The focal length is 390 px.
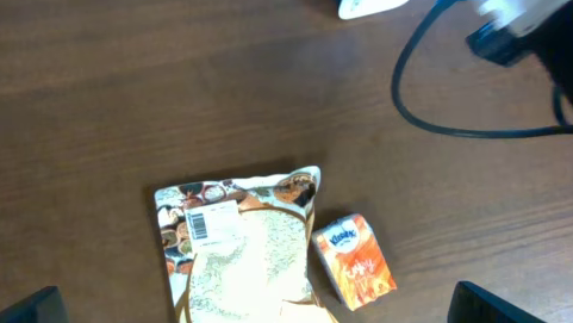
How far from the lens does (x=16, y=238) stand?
1.085 ft

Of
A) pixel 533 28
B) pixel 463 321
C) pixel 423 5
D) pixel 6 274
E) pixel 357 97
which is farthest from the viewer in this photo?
pixel 423 5

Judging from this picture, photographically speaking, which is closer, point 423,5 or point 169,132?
point 169,132

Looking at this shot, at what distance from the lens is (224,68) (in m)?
0.396

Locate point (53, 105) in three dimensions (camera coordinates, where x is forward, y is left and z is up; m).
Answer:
(0.359, 0.226, 0.054)

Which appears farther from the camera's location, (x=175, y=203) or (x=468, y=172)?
(x=468, y=172)

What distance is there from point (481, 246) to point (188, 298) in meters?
0.298

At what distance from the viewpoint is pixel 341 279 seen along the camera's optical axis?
348 millimetres

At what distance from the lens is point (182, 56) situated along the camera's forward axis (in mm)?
391

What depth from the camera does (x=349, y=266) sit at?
34.9 cm

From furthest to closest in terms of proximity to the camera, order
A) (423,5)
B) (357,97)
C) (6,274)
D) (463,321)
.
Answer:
(423,5) → (357,97) → (6,274) → (463,321)

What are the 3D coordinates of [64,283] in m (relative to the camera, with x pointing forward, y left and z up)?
(0.331, 0.199, -0.109)

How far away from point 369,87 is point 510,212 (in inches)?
7.81

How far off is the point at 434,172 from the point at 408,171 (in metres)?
0.029

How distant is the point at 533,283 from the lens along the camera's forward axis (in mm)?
410

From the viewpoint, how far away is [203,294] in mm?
343

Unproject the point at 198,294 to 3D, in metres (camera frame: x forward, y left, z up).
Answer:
(0.343, 0.080, -0.121)

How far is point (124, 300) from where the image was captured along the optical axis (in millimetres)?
338

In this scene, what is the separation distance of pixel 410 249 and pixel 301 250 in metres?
0.121

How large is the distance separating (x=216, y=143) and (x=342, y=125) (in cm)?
13.1

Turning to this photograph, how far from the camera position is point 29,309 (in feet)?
0.251

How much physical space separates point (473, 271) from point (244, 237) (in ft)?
0.777

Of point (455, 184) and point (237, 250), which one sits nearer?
point (237, 250)
